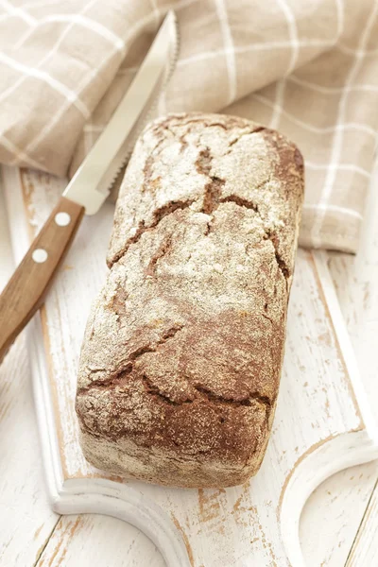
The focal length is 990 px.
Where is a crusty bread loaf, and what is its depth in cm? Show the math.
Pixel: (193, 303)
Edges: (159, 482), (227, 116)
Size in pixels = √((227 − 159)² + (482 − 116)²) = 372 px
Actual size ≈ 19.3 cm
Depth = focal length × actual size ÷ size in pixels = 990 × 19.3 ÷ 372 = 51.4 cm
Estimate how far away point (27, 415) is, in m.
0.57
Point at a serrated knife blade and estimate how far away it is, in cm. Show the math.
Pixel: (124, 124)
Edges: (80, 203), (175, 16)
Size in pixels = √((175 − 80)² + (203 − 16)²) = 210 px
Actual size ≈ 13.0 cm
Depth = focal length × actual size ÷ size in pixels = 990 × 13.0 ÷ 210 = 61.3 cm
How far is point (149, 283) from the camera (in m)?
0.52
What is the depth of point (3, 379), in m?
0.58
